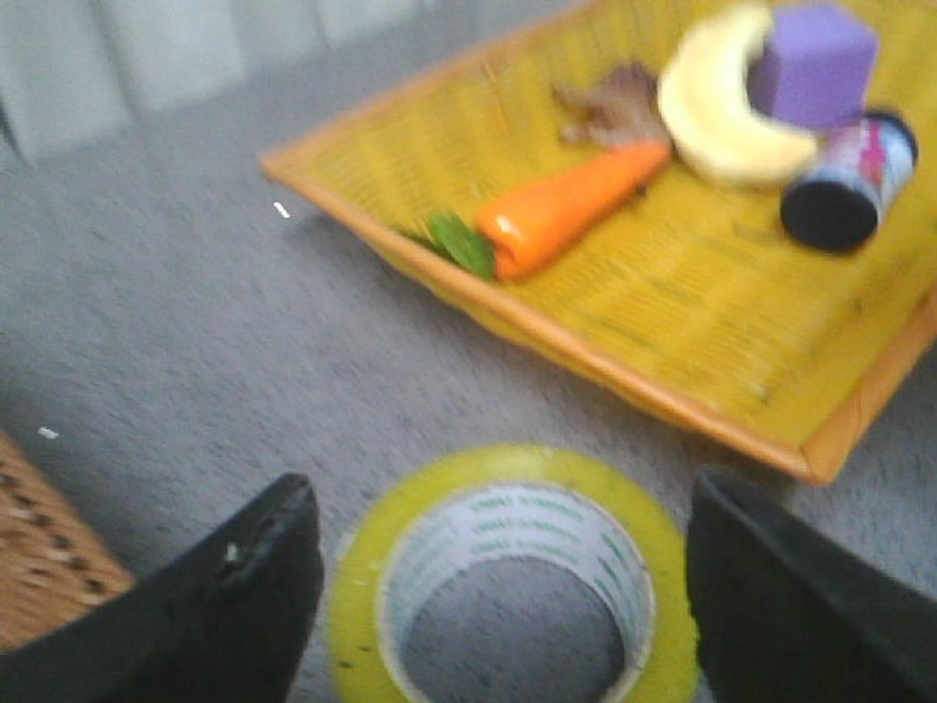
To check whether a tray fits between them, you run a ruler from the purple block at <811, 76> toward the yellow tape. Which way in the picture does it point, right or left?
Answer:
left
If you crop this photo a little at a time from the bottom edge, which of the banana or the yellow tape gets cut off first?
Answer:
the yellow tape
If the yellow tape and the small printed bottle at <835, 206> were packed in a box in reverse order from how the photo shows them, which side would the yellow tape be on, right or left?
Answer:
right
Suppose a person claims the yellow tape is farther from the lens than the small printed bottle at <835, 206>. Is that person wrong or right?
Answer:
wrong
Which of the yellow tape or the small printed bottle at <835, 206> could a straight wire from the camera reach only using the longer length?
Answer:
the small printed bottle
